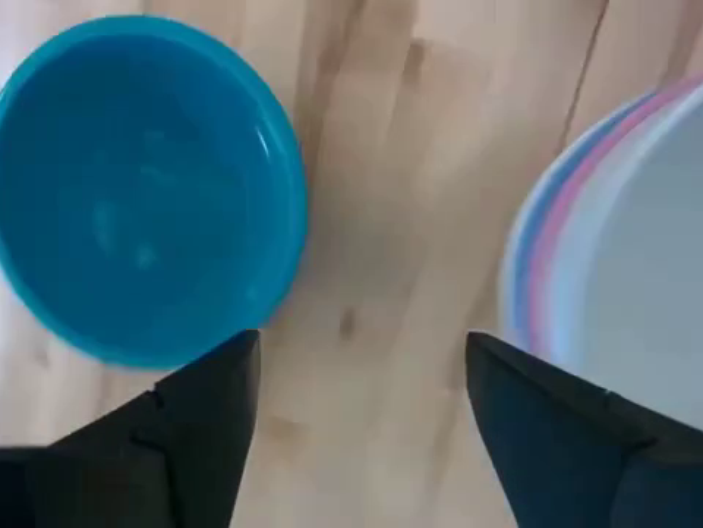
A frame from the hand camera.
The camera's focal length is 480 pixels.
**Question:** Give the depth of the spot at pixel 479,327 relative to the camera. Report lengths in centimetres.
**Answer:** around 26.5 cm

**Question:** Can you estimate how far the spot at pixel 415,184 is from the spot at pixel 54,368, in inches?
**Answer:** around 9.9 in

